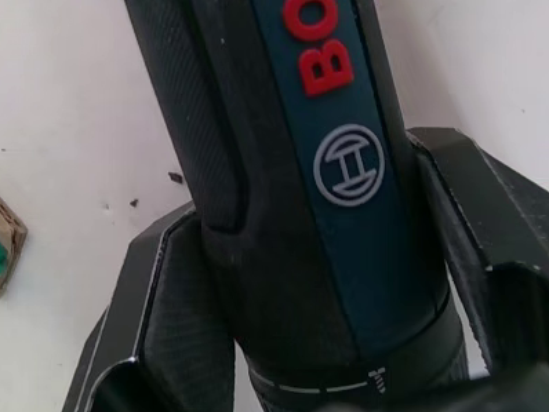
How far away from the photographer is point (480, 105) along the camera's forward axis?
10.3cm

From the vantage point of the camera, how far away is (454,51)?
4.03 inches

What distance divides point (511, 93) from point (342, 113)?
5.2cm

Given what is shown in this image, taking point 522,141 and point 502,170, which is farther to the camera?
point 522,141

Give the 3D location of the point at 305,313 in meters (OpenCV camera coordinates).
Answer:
(0.004, 0.015, 0.075)

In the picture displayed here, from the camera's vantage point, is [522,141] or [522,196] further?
[522,141]

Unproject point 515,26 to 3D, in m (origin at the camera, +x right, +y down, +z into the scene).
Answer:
(0.046, -0.034, 0.099)

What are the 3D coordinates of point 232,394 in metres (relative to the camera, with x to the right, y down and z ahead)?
(-0.006, 0.029, 0.085)

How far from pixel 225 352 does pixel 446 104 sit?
2.47 inches

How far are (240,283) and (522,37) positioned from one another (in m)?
0.070

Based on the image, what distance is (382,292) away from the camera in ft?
0.245

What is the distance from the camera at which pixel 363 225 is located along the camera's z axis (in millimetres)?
71

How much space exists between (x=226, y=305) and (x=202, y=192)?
0.061ft

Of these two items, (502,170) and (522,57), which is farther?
(522,57)

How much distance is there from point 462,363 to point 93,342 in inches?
2.26

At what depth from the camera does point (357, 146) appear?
0.068 m

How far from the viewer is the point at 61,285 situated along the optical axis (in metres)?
0.140

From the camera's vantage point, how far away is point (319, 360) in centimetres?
7.7

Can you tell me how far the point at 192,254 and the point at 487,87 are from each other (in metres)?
0.065

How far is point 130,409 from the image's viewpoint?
63 millimetres

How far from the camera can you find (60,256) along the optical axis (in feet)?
0.455
